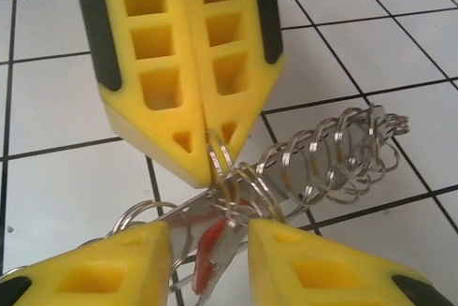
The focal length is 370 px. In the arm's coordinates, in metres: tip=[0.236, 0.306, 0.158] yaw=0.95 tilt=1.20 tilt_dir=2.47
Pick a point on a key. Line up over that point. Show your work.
Key: pixel (208, 257)
Spot straight below the gripper: (200, 274)
Gap right in the image ≈ 0.002 m
Gap up in the image ≈ 0.004 m
Image right, in the arm's axes = (cos(yaw), sin(yaw)) = (cos(0.95), sin(0.95)) = (0.582, 0.813)
Image up, in the arm's axes = (-sin(yaw), cos(yaw)) = (-0.813, 0.582)
Move = gap right × image right + gap up × image up = 0.002 × (0.582, 0.813) + 0.004 × (-0.813, 0.582) = (-0.002, 0.004) m
New position = tip + move = (0.236, 0.306) + (-0.002, 0.004) = (0.234, 0.310) m
Distance to move = √((-0.002)² + 0.004²) = 0.004 m
Lined up before moving (within 0.02 m)? 0.004 < 0.02, so yes
